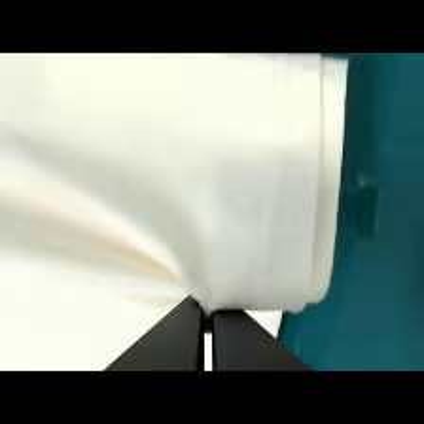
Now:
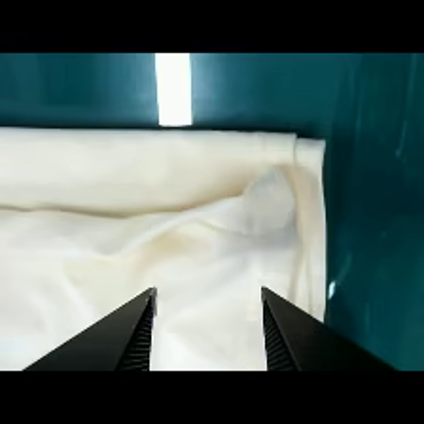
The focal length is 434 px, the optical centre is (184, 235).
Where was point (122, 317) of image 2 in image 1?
on the gripper
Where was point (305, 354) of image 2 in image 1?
on the gripper
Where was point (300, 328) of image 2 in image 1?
on the gripper
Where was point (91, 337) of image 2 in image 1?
on the gripper
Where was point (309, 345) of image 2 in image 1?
on the gripper
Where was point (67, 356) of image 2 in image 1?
on the gripper
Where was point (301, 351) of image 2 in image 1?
on the gripper
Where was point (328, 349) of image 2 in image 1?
on the gripper
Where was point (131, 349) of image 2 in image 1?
on the gripper
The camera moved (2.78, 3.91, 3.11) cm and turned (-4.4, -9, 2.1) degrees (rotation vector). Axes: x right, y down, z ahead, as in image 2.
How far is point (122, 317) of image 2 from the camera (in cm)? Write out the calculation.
Match in image 1: it moves with the camera, so can't triangulate
Estimated depth ≈ 13.6 cm
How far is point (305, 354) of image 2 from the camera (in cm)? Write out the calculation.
Match in image 1: it moves with the camera, so can't triangulate
Estimated depth ≈ 12.2 cm
